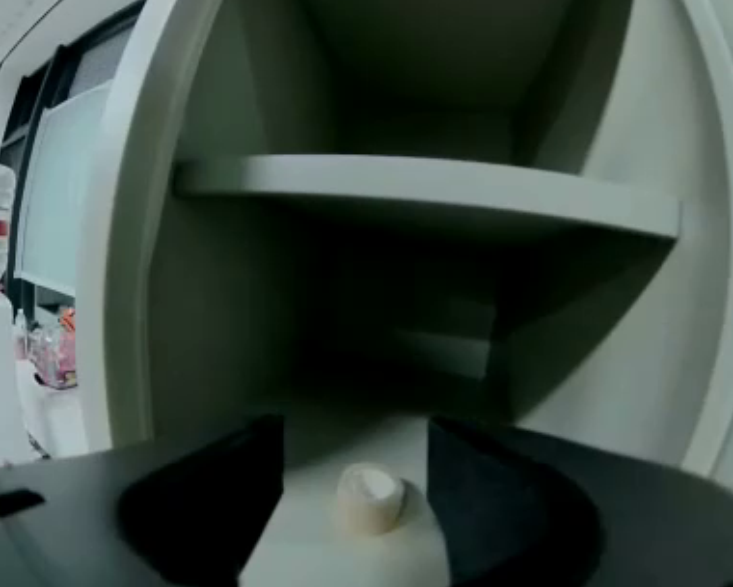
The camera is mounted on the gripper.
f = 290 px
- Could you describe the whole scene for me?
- A gripper with two dark fingers faces an open, pale cabinet with a single shelf across it, and the inside is mostly in shadow. A small, pale, stubby cylinder sits on the cabinet floor between the fingers. Off to the left there is a window with a pale blind, and some colorful items below it.
- If I'm looking through this camera, how far away is pixel (x=456, y=514)?
- around 72 millimetres
- I need the actual distance from pixel (x=456, y=514) to the pale roll near (x=371, y=501), not the on-screen one.
- around 104 millimetres
- depth from camera for the pale roll near (x=371, y=501)
- around 154 millimetres
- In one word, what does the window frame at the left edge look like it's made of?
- Metal
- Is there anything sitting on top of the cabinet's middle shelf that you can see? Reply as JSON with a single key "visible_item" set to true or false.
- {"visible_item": false}
